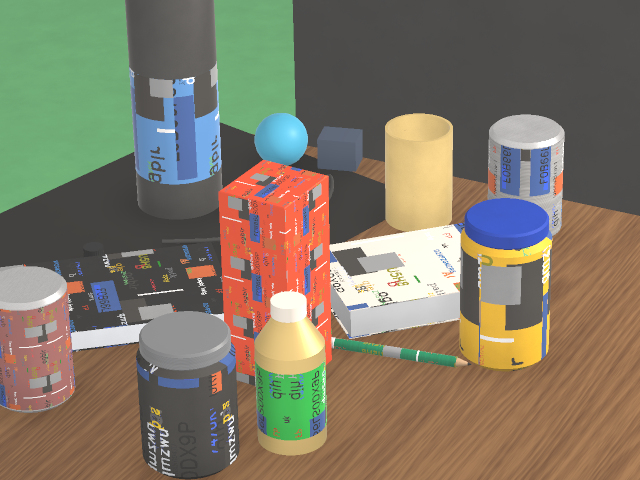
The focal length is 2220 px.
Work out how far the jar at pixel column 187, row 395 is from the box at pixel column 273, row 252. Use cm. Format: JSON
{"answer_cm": 16}
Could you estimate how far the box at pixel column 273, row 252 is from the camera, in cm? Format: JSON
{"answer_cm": 190}
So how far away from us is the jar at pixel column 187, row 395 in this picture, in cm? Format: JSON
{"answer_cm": 180}
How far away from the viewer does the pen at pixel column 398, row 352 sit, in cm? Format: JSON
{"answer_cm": 201}
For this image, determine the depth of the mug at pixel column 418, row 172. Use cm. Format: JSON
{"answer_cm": 220}
